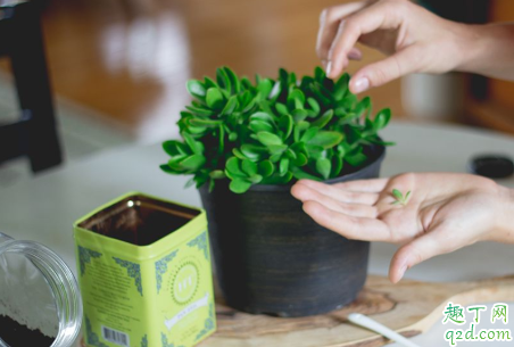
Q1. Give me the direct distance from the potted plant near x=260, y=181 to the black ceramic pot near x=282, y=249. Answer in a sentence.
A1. Measured point to point, the potted plant near x=260, y=181 and the black ceramic pot near x=282, y=249 are 6.1 centimetres apart.

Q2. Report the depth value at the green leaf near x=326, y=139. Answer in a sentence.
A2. The green leaf near x=326, y=139 appears at a camera distance of 89.8 centimetres.

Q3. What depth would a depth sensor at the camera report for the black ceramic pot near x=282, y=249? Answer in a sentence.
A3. From the viewpoint of this photo, the black ceramic pot near x=282, y=249 is 90.4 centimetres away.

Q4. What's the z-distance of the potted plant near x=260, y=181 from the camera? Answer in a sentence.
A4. The potted plant near x=260, y=181 has a depth from the camera of 89.3 centimetres.

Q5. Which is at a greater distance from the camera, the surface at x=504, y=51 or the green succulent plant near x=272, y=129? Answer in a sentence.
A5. Comparing the green succulent plant near x=272, y=129 and the surface at x=504, y=51, the more distant object is the surface at x=504, y=51.

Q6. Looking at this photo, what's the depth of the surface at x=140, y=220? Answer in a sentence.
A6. The surface at x=140, y=220 lies at roughly 91.3 centimetres from the camera.

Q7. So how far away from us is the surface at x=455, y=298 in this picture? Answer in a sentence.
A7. The scene depth at the surface at x=455, y=298 is 95.5 centimetres.

